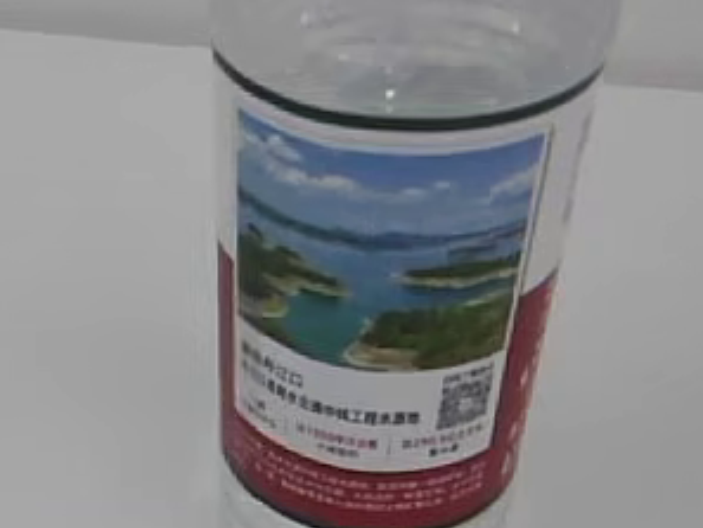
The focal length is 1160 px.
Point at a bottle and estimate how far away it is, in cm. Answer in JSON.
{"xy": [415, 1], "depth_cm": 16.1}
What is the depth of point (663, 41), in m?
0.436
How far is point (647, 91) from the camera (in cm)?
43.1
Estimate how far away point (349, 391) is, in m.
0.199
